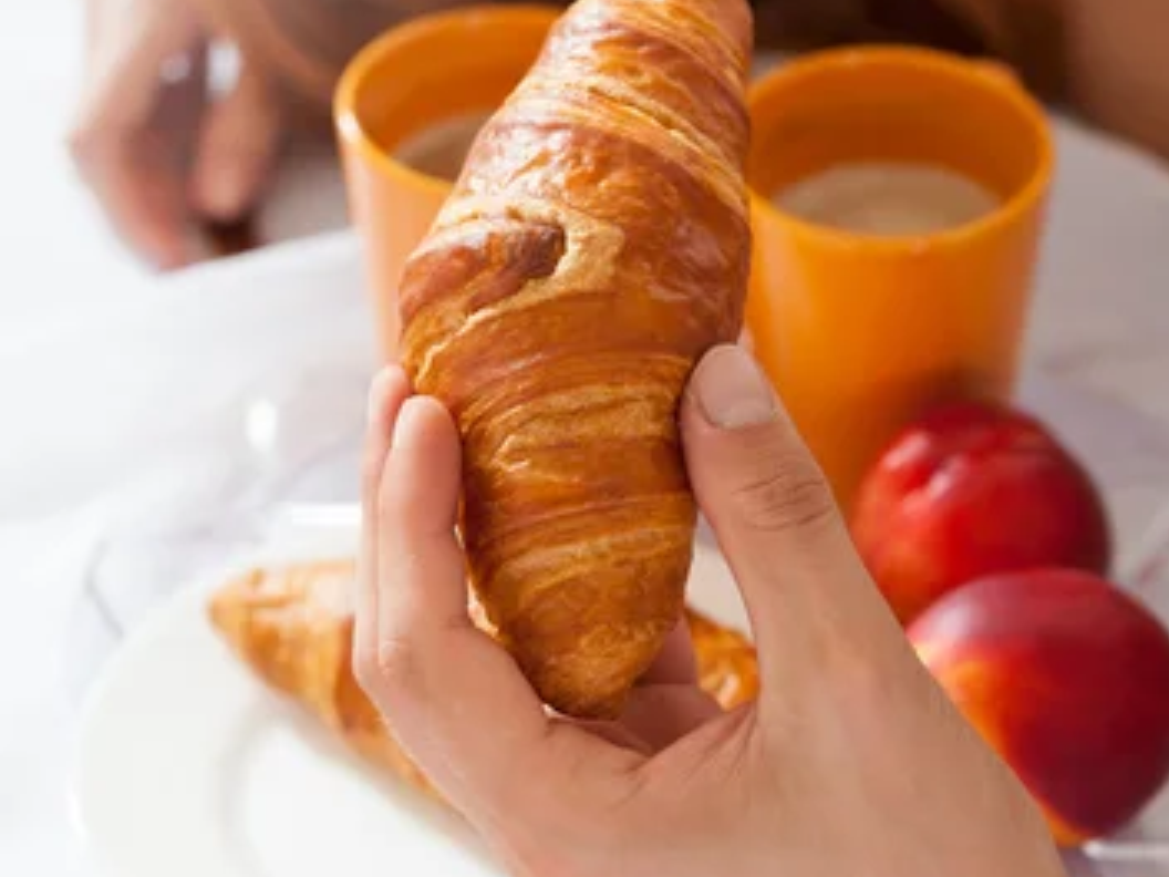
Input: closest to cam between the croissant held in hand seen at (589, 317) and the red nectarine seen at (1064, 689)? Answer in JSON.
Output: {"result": "croissant held in hand"}
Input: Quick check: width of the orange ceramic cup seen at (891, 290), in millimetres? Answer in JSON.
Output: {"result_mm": 69}
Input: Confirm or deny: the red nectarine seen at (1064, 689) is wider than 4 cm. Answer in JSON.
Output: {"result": true}
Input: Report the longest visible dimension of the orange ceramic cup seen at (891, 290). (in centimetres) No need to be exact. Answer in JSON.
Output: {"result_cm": 11}
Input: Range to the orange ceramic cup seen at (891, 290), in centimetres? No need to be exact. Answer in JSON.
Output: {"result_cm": 74}
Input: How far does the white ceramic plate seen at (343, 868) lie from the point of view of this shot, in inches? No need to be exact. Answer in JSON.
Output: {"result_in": 27}
